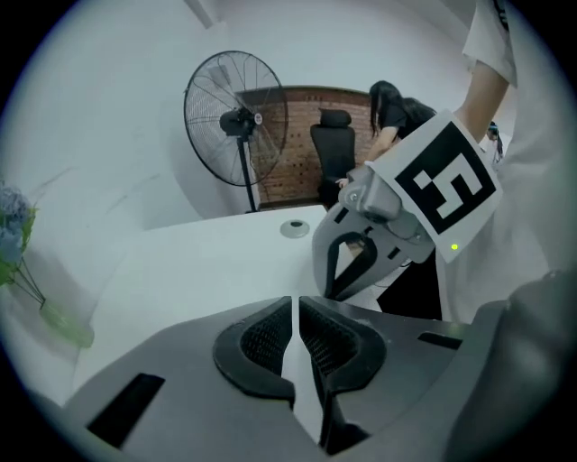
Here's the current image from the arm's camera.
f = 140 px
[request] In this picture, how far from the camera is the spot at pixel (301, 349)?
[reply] 12.7 cm.
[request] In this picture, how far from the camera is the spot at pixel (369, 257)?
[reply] 12.8 cm.
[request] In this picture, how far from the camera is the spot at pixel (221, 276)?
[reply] 21.0 cm.
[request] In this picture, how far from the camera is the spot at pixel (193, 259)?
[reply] 23.8 cm.
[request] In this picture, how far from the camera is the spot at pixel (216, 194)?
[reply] 92.3 cm.
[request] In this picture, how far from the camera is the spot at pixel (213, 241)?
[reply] 27.8 cm.
